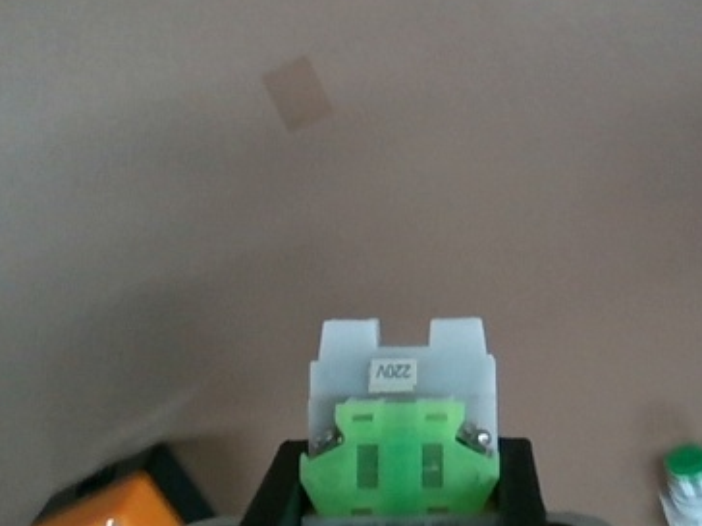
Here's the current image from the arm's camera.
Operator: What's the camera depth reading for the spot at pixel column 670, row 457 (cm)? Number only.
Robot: 39.8
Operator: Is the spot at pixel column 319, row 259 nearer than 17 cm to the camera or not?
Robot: Nope
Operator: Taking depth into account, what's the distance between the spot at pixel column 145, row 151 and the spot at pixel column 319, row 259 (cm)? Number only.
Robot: 9.6
